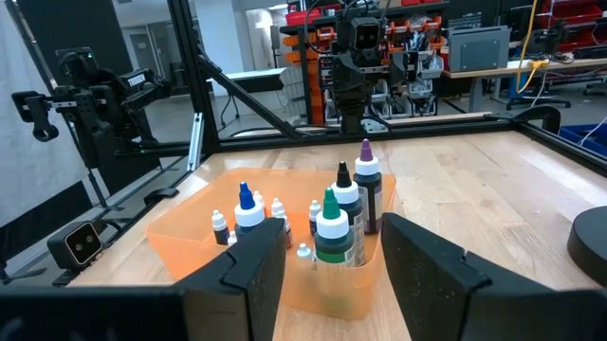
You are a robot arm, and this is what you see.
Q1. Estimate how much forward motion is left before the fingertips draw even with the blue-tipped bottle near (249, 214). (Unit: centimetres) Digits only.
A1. 16.8

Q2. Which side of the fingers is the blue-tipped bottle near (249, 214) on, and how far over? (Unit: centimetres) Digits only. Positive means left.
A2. +6.3

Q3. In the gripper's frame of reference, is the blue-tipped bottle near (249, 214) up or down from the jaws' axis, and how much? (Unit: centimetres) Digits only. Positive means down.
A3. +8.7

